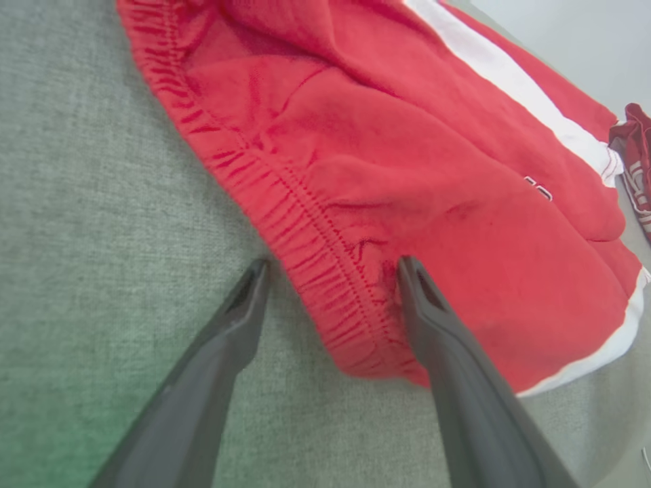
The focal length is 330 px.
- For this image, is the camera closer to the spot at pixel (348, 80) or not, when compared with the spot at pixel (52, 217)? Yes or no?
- no
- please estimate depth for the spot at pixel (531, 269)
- It's roughly 5.8 inches from the lens.
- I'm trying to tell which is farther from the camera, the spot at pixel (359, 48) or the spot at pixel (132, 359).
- My answer is the spot at pixel (359, 48).
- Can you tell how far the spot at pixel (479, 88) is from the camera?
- 6.3 inches from the camera.
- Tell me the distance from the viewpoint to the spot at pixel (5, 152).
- It's roughly 3.2 inches from the lens.
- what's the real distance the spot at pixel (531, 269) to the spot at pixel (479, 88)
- Somewhere around 3.6 inches.
